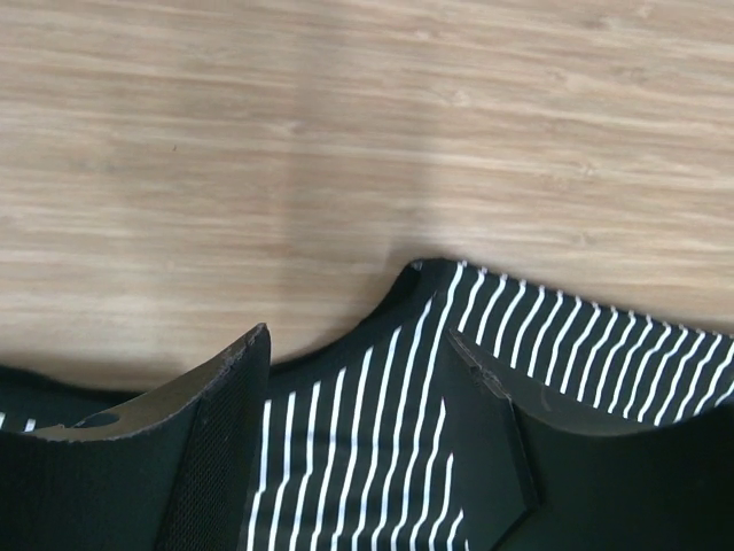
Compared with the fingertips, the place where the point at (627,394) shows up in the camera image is lower.
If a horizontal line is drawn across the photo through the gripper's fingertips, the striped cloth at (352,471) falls below it.
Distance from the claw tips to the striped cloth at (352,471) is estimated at 8.1 cm.
